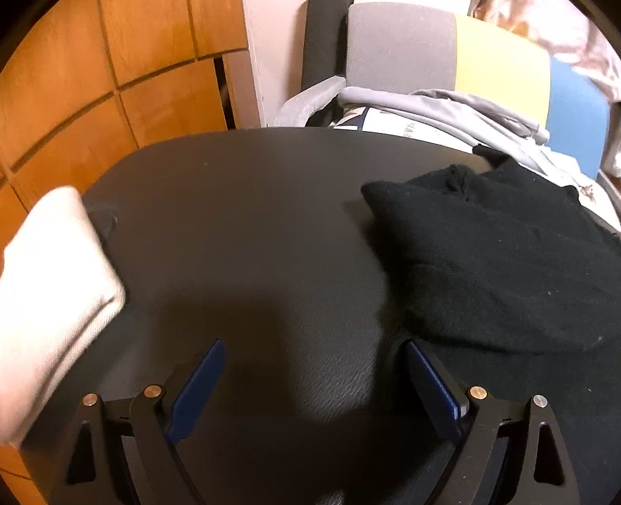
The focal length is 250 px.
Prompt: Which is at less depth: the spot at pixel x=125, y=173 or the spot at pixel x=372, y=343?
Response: spot at pixel x=372, y=343

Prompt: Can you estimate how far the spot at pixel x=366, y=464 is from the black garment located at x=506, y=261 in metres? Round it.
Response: 0.14

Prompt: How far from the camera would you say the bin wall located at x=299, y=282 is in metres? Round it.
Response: no bin wall in view

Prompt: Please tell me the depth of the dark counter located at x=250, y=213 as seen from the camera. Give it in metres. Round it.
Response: 0.19

